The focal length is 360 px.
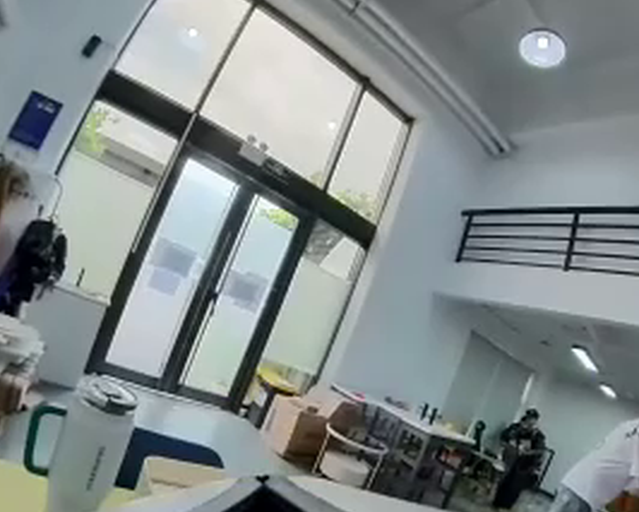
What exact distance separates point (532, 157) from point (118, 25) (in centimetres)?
529.5

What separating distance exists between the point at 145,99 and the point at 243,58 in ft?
4.056

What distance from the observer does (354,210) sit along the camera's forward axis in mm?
4608

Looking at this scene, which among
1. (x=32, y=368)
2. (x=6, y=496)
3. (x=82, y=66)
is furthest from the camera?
(x=82, y=66)

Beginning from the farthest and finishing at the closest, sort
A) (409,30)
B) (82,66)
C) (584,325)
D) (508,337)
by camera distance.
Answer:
(508,337), (409,30), (584,325), (82,66)

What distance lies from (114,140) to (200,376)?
2530 mm

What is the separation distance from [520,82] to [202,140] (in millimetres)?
4754

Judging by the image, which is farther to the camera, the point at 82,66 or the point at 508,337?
the point at 508,337

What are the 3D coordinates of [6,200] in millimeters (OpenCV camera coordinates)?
(-2244, -477, 2070)

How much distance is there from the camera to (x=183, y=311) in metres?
3.433

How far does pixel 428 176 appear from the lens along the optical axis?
496.9 cm

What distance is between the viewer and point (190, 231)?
349.1cm

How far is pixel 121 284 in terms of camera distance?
3.075m

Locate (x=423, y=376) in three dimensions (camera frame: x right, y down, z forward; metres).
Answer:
(1.498, 1.646, 4.931)

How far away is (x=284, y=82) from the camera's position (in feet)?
13.418

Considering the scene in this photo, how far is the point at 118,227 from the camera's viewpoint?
3.077 metres

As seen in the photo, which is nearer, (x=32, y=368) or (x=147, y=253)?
(x=32, y=368)

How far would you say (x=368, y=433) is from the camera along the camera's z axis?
3.534 meters

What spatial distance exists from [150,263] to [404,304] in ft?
10.305

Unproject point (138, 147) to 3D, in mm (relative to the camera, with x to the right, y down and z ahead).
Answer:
(-1700, -1085, 3190)

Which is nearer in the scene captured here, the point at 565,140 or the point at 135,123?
the point at 135,123

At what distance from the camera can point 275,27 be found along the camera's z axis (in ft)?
13.226

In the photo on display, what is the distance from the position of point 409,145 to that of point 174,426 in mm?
4493
